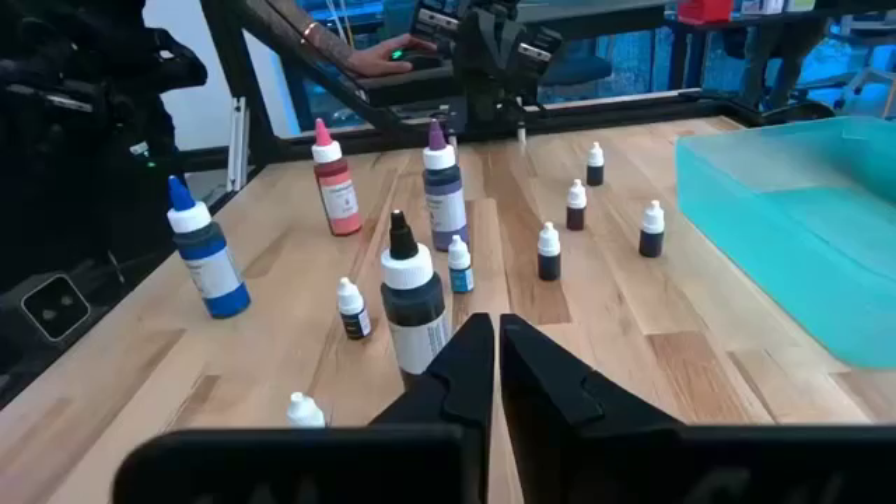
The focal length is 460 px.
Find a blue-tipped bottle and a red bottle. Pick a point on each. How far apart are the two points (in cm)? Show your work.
Blue-tipped bottle: at (200, 242), depth ~ 34.6 cm
Red bottle: at (331, 165), depth ~ 44.6 cm
Offset across the image ~ 10.7 cm
Depth offset = 44.6 - 34.6 = 10.0 cm
Total distance = sqrt(offset across the image**2 + depth offset**2) = sqrt(10.7**2 + 10.0**2) = 14.6 cm
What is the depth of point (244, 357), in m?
0.327
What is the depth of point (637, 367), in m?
0.280
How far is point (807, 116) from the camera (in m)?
0.567
